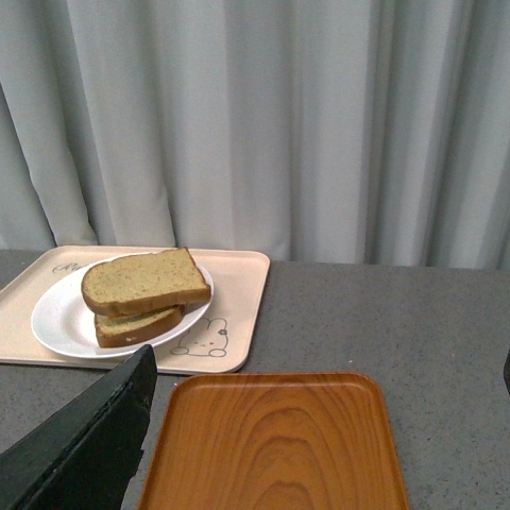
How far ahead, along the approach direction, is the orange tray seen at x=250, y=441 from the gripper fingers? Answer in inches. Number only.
7.2
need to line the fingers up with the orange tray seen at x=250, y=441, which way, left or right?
left
